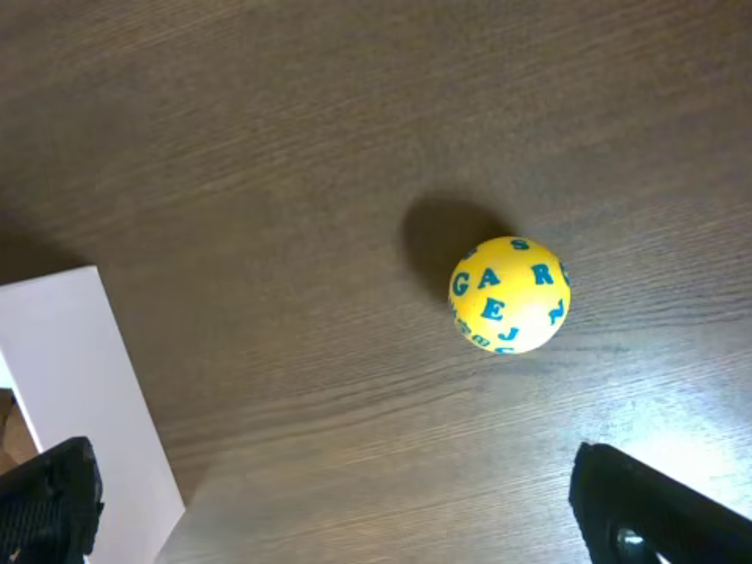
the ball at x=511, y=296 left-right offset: 8.6 centimeters right
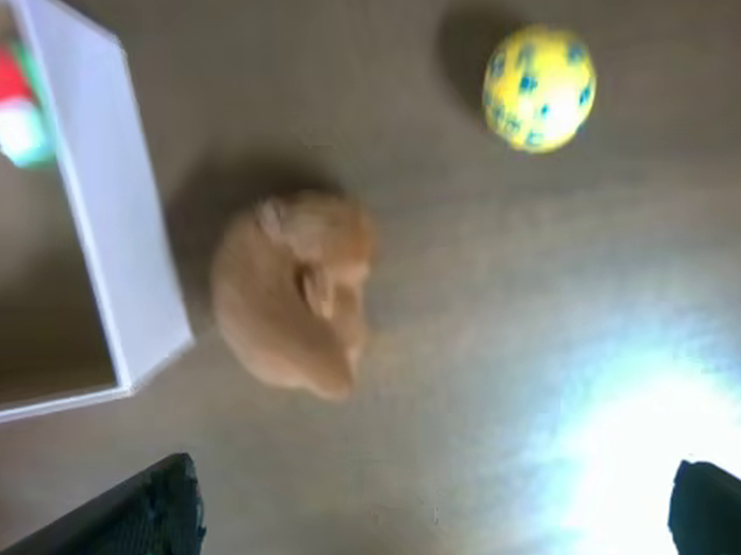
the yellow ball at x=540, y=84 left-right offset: 5.1 centimeters right
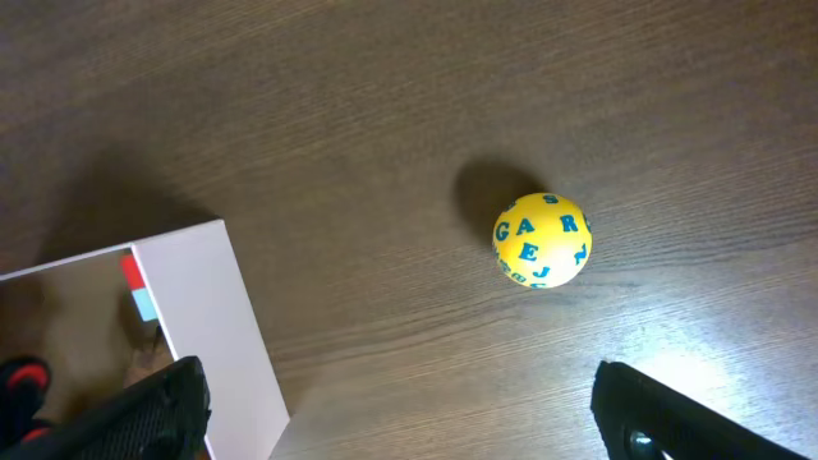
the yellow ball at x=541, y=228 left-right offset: 8.5 centimeters right
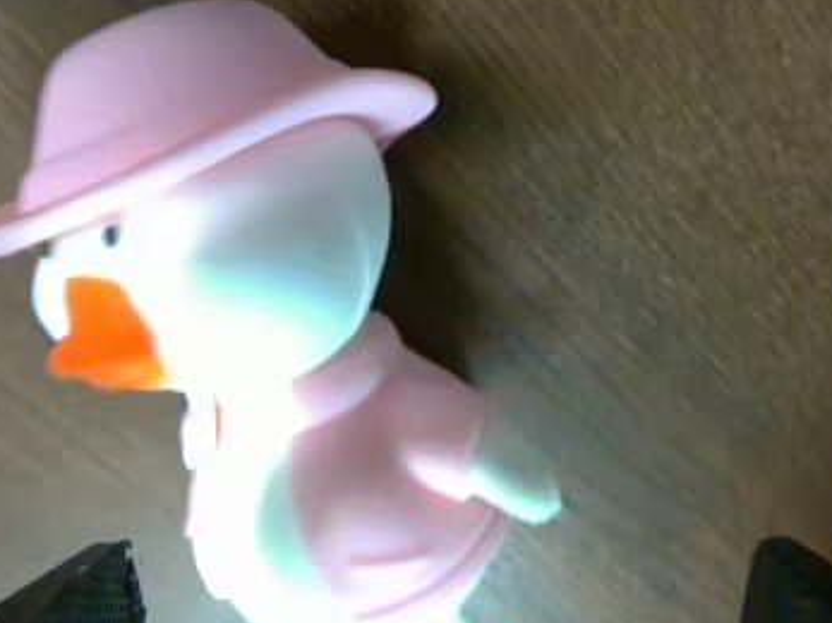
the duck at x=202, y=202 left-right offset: 2.9 centimeters left
